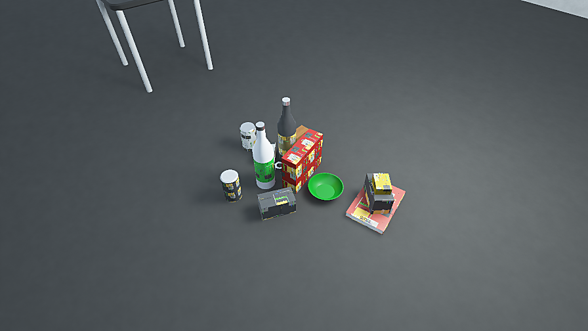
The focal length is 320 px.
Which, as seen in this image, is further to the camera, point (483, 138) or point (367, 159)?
point (483, 138)

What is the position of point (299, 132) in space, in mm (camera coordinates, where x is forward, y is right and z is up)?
(1411, 25, 144)

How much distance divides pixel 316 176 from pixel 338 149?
8.77 inches

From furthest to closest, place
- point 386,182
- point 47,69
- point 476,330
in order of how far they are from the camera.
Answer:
point 47,69 > point 386,182 > point 476,330

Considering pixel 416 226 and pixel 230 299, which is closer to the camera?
pixel 230 299

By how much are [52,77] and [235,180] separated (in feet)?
4.933

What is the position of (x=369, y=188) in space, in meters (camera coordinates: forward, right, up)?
(1.172, 0.277, -0.083)

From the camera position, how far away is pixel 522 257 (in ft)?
3.525

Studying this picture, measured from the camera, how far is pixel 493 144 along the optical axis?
1462 millimetres

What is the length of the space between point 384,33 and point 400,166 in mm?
1320

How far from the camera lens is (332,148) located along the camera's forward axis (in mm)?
1446

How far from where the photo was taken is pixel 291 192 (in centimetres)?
117.8

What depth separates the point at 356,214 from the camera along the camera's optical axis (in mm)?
1169

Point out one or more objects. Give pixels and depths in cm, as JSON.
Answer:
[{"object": "bottle", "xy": [263, 159], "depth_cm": 115.8}, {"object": "can", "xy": [231, 185], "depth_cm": 116.0}, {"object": "box", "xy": [302, 160], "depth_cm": 117.7}, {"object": "bowl", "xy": [325, 186], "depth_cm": 128.3}]

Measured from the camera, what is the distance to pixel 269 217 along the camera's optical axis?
1.177 m

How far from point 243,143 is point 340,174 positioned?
44.3 centimetres

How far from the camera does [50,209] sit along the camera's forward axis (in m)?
1.215

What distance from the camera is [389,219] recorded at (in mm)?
1155
